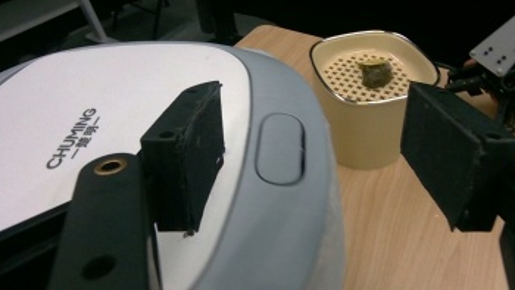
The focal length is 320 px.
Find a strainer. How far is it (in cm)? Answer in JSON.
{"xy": [364, 109], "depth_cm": 34.8}
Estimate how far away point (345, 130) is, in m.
0.384
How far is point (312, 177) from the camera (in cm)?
13.5
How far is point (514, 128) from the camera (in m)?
0.410
